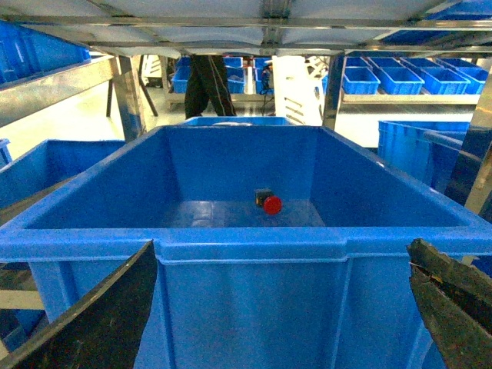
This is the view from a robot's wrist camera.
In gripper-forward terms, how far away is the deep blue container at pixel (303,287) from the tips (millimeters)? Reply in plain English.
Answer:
About 81 mm, forward only.
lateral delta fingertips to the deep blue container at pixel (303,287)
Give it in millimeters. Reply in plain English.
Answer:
I'd say 28 mm to the right.
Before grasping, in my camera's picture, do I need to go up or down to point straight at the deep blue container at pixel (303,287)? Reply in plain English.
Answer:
Down, in the camera frame.
